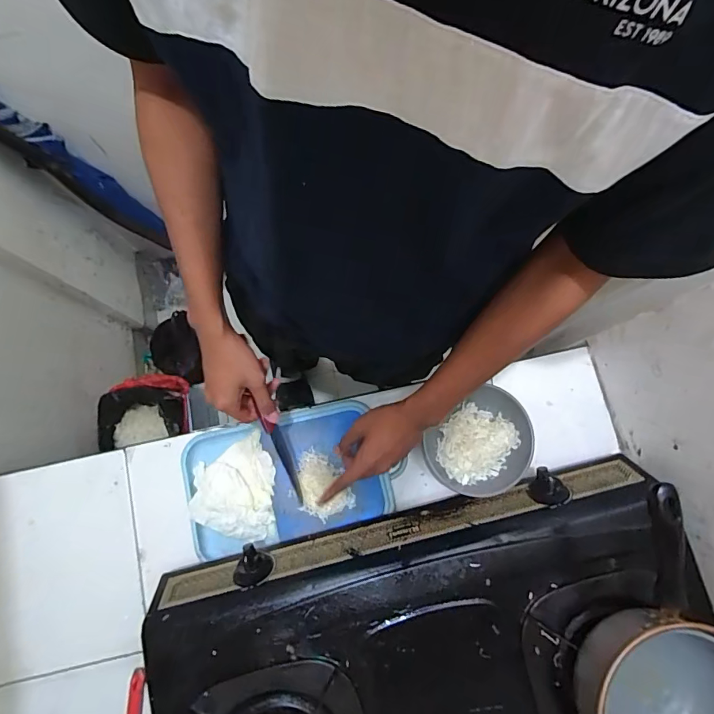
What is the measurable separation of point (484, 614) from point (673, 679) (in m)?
0.204

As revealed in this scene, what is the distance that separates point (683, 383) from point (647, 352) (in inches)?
2.47

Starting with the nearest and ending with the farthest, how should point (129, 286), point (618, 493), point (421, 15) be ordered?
point (421, 15) < point (618, 493) < point (129, 286)

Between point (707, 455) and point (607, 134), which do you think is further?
point (707, 455)

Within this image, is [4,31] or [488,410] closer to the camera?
[488,410]

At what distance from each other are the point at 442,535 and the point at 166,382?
869 mm

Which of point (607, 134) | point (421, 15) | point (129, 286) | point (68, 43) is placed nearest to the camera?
point (421, 15)

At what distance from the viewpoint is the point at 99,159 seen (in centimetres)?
104.6

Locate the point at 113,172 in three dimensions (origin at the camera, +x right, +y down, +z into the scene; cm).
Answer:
(-60.9, -45.9, 108.2)

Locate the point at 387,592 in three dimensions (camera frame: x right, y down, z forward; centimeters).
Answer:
(3.9, 29.5, 53.1)

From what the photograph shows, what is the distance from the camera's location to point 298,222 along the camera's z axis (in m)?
0.413

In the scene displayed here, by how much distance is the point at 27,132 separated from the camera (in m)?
0.891

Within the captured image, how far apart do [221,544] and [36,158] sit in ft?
2.923

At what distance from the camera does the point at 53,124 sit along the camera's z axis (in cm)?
93.7

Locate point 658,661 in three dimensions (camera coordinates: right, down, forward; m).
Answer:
(0.334, 0.338, 0.468)

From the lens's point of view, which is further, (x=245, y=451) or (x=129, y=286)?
(x=129, y=286)

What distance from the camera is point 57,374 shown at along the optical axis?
3.253ft

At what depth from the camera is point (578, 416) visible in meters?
0.703

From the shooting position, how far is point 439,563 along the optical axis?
1.767 feet

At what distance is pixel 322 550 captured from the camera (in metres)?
0.578

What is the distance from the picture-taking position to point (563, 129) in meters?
0.218

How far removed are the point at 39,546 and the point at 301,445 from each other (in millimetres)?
420

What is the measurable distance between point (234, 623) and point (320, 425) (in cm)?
28.1
